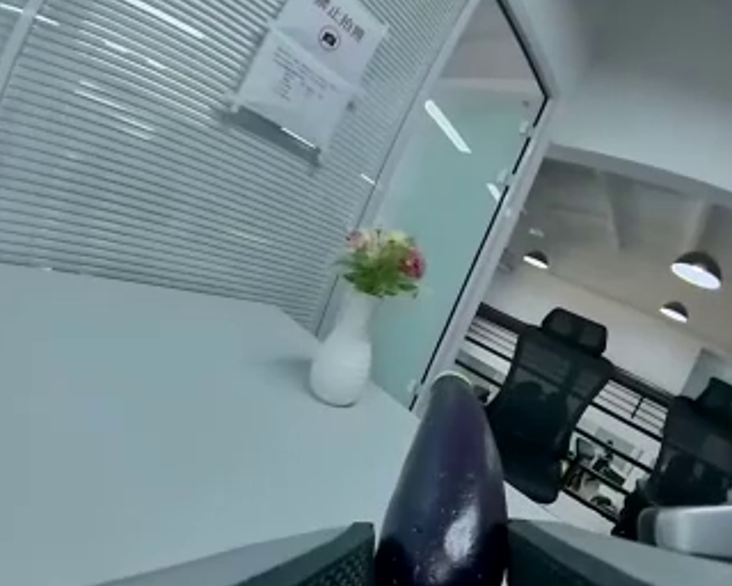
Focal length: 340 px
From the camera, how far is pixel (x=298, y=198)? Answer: About 1146 millimeters.
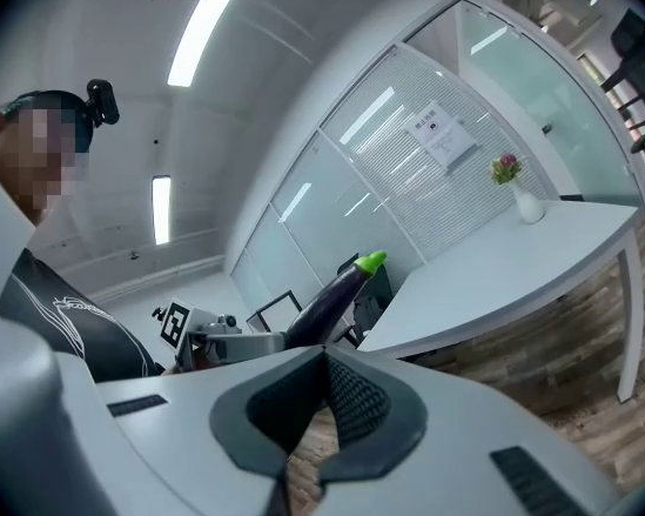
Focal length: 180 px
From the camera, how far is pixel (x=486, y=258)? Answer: About 592 millimeters.
